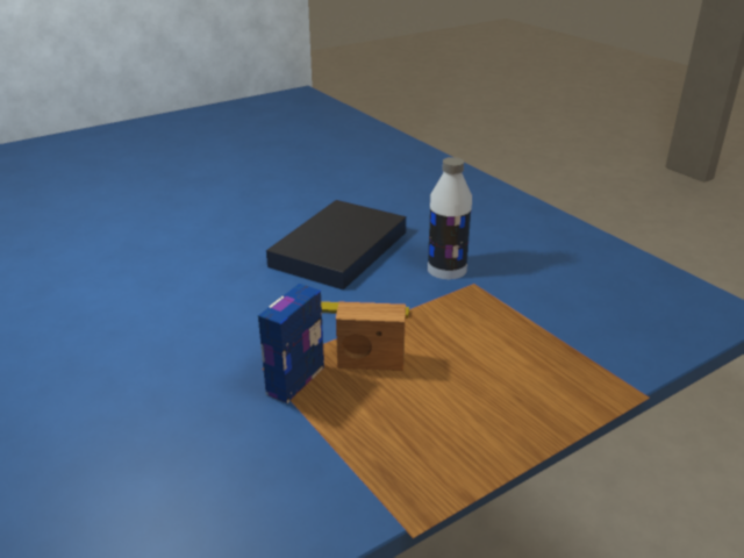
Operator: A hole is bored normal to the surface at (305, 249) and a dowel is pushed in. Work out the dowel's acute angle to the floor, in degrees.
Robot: 90
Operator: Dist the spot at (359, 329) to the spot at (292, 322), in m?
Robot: 0.097
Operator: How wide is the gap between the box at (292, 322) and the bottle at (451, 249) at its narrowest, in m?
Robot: 0.268
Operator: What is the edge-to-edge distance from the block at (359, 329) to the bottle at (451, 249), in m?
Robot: 0.194
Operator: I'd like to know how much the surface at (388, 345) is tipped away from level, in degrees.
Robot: 90
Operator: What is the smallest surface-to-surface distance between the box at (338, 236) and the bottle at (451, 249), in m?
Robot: 0.078
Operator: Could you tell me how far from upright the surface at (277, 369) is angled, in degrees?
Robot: 0
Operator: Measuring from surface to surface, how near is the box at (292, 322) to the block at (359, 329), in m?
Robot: 0.016
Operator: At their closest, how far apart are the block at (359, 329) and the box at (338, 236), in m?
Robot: 0.144
